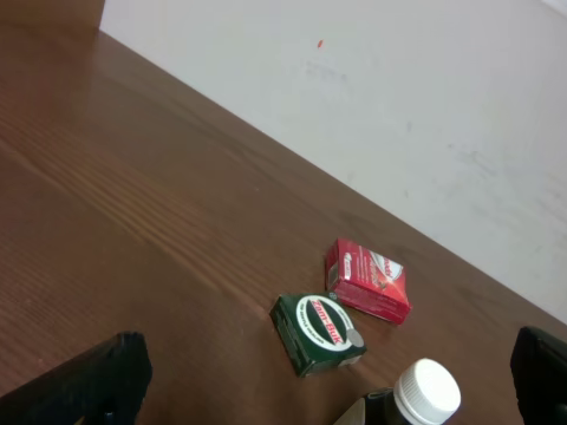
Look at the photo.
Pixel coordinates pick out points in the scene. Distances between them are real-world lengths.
Going straight from the point at (167, 20) to the point at (46, 95) covers 0.261 m.
Looking through the camera, the point at (388, 401) is about 0.200 m away.
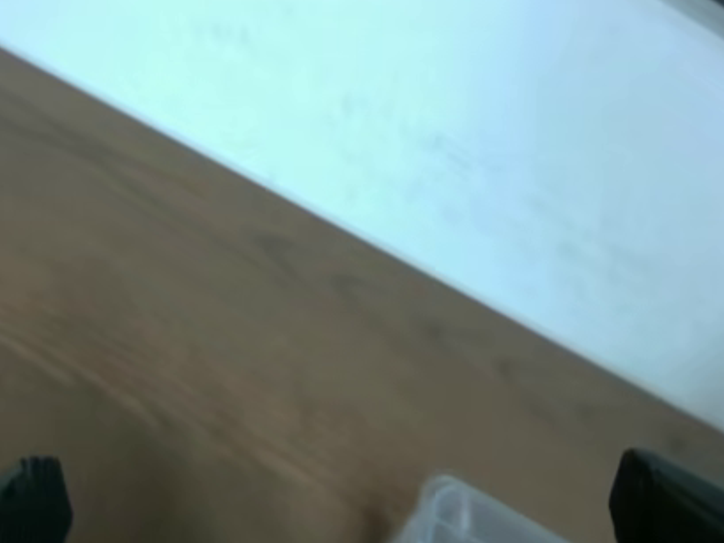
Going straight from the point at (524, 462) to the point at (402, 322) covers 0.173 m.
Looking through the camera, the point at (285, 75) is about 0.580 m away.
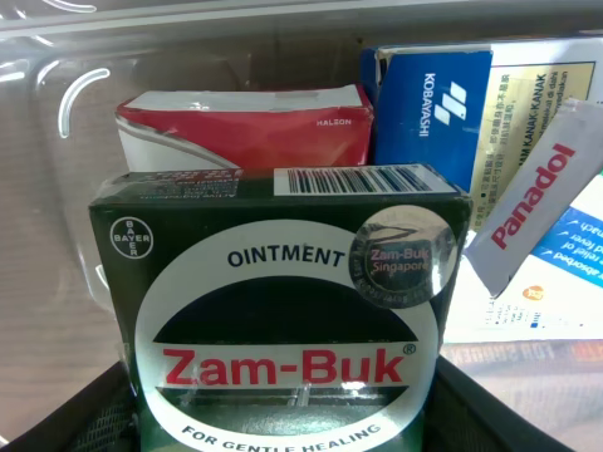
Going straight from the point at (217, 421) to the point at (317, 319) covers 0.030 m.
Looking through the camera, the point at (217, 421) is about 0.079 m away.
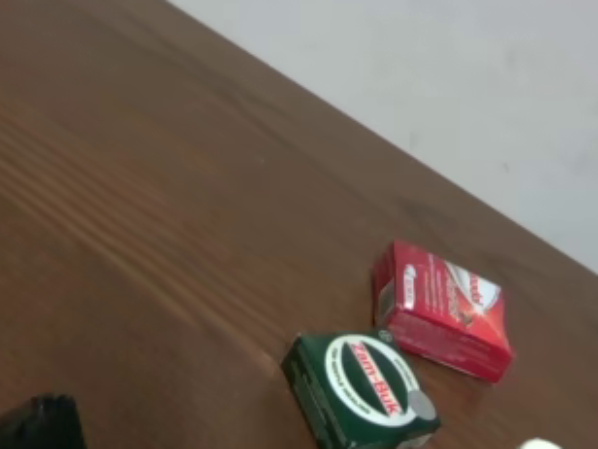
Going straight from the point at (10, 133) to the point at (589, 413) covers 0.417 m.
Looking through the camera, the point at (465, 313) is about 0.384 m away.
